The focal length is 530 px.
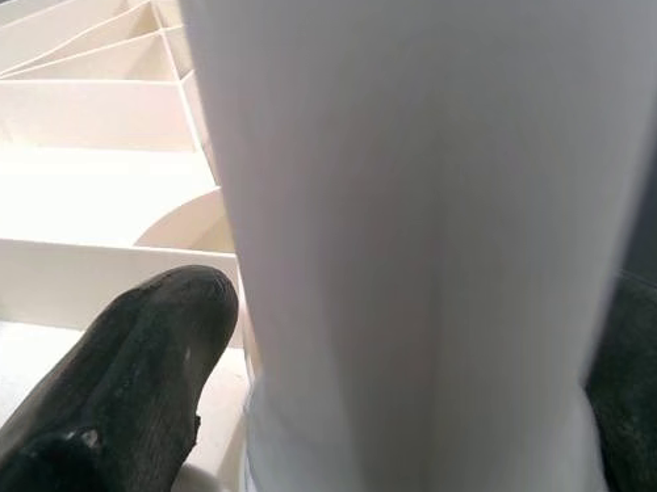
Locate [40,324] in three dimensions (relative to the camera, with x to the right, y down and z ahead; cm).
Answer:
(-8.0, 2.2, 15.0)

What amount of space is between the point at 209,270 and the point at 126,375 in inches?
1.18

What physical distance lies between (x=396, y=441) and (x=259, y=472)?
2.9 cm

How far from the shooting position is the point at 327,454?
6.5 cm

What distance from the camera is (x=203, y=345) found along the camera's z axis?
0.082 m

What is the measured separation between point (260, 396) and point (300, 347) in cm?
2.0

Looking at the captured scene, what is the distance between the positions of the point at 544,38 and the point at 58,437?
2.45 inches

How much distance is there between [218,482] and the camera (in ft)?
0.283

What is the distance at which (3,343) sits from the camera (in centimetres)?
14.6

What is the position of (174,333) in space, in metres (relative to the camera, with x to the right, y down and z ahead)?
(-0.021, 0.012, 0.074)

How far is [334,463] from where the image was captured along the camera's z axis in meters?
0.065

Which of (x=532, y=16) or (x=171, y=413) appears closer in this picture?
(x=532, y=16)

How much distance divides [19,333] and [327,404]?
4.71 inches

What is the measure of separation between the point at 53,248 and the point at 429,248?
0.108m

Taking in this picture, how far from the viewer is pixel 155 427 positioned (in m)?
0.069

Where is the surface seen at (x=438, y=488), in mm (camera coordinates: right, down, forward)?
(13, 28, 63)

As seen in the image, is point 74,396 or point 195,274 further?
point 195,274

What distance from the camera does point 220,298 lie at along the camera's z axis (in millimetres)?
89

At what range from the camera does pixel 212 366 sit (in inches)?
3.36

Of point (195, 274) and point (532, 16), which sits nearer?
point (532, 16)

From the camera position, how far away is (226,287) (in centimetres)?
9.3
